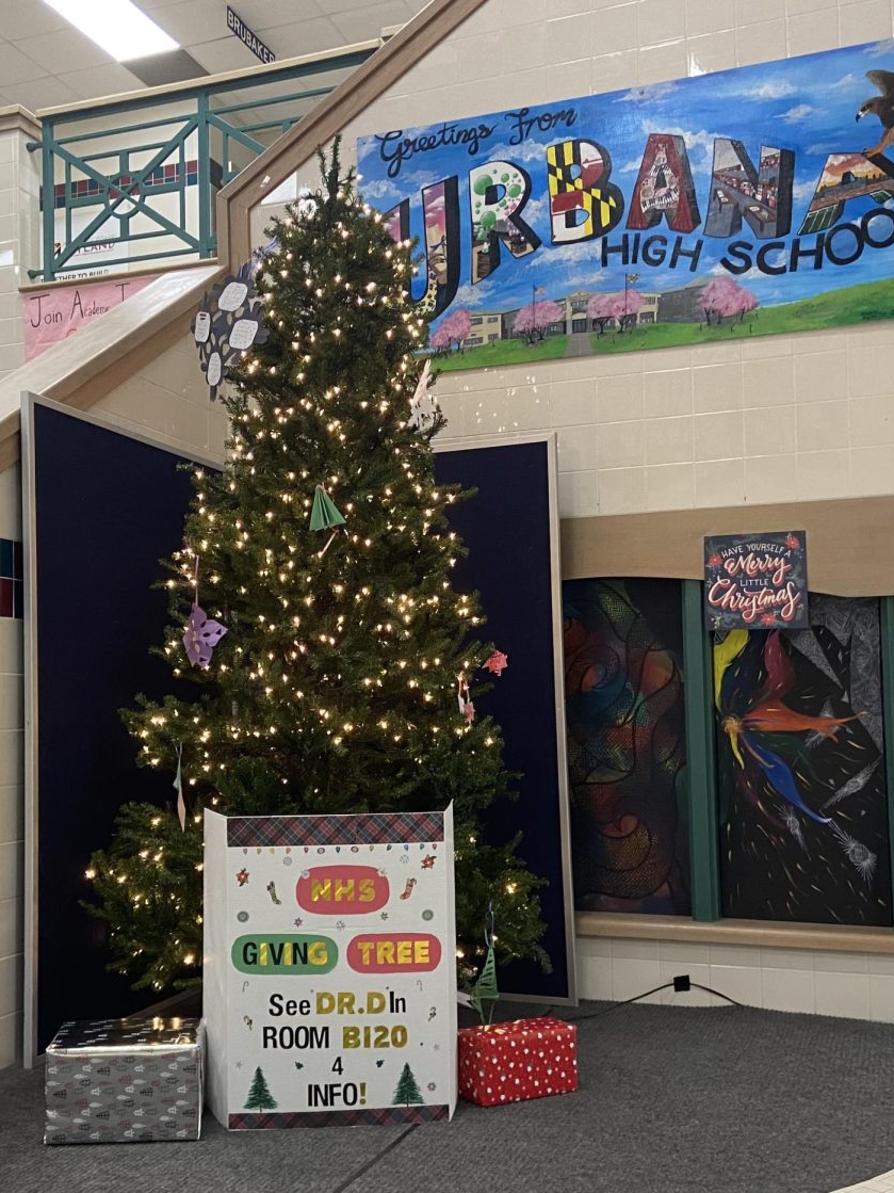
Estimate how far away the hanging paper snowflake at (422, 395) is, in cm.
377.9
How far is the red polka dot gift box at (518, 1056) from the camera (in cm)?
325.8
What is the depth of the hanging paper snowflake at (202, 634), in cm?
352.7
